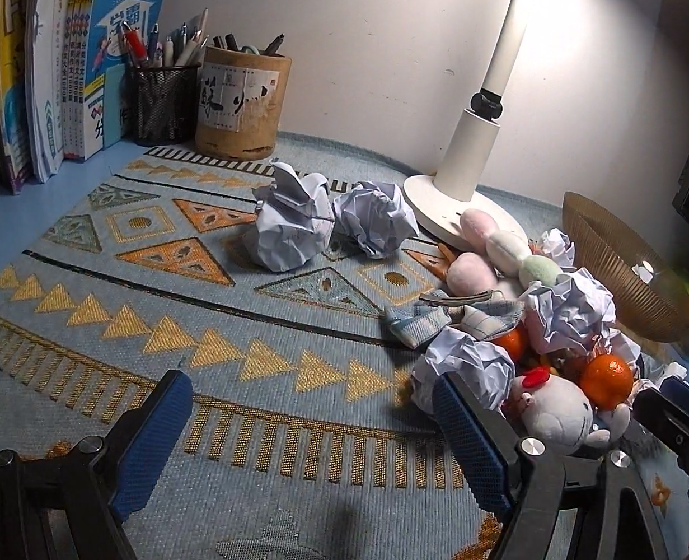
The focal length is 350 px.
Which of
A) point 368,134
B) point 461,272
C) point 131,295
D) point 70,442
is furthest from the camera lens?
point 368,134

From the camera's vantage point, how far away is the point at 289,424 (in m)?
0.148

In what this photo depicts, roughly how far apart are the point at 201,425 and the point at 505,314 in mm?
171

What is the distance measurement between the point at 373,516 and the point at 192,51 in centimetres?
44.7

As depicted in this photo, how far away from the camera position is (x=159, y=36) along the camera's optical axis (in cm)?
31.2

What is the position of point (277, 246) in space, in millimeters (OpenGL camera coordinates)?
(-42, 21, -212)

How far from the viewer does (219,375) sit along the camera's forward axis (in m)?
0.156

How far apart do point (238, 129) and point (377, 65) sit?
18.7 centimetres

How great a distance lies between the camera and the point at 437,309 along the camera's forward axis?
20.9 centimetres

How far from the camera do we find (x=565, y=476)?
0.190 ft

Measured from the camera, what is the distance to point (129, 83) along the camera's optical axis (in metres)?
0.303

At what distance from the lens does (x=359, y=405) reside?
167 mm

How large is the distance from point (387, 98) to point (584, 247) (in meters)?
0.290

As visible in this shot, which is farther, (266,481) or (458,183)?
(458,183)

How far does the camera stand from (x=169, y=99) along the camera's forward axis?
319 mm

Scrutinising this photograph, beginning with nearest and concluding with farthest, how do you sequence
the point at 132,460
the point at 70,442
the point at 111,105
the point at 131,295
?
1. the point at 132,460
2. the point at 70,442
3. the point at 131,295
4. the point at 111,105

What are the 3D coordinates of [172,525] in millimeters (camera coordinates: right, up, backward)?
(-64, -96, -96)

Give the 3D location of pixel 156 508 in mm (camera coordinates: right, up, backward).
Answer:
(-71, -91, -99)

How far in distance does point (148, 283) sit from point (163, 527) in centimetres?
14.3

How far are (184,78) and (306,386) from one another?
35.6cm

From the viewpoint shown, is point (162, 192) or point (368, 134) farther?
point (368, 134)

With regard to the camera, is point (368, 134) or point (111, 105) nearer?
point (111, 105)

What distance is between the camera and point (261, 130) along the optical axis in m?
0.338
